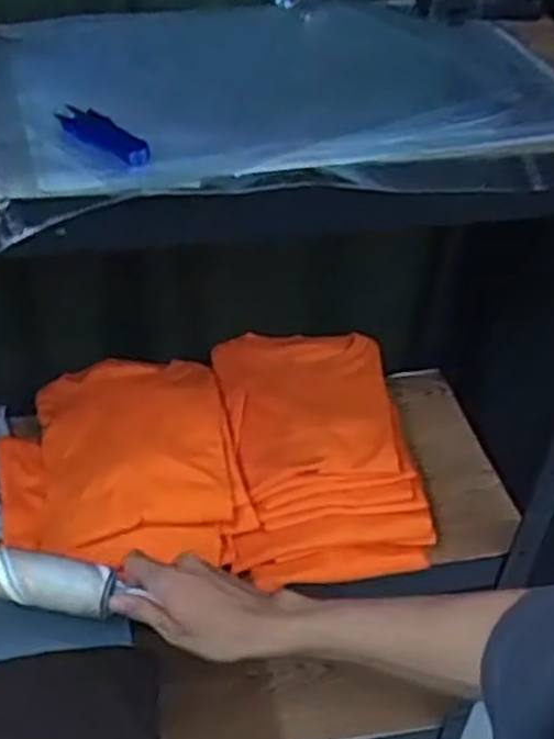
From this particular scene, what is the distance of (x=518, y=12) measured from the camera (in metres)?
0.82

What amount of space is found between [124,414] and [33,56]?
14.66 inches

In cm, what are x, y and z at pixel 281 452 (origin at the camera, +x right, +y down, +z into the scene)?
(0.5, 9.1, 93.2)

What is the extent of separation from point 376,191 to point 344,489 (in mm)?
413

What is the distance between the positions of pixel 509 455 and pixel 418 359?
173mm

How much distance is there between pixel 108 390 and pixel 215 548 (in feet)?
0.73

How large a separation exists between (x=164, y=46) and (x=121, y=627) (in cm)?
51.6

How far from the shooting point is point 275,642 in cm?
66.1

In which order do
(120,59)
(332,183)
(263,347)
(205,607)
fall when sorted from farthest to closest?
(263,347)
(120,59)
(205,607)
(332,183)

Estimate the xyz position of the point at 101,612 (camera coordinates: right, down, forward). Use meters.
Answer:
(-0.151, 0.210, 0.725)

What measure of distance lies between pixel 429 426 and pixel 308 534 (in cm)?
28.1

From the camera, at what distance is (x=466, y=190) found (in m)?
0.59

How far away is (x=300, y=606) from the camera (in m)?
0.67

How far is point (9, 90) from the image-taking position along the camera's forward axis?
681 millimetres

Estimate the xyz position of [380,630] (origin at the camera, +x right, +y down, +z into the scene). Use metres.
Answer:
(0.077, 0.192, 0.628)

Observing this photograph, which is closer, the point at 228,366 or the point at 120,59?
the point at 120,59

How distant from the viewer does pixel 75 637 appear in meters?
0.75

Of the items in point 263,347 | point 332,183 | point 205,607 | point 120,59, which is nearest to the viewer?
point 332,183

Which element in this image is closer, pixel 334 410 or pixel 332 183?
pixel 332 183

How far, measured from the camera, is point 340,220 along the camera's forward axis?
601 millimetres

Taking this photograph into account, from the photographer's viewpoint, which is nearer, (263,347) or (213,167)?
(213,167)

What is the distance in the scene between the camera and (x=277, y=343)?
41.45 inches

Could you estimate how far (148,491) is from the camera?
34.39 inches
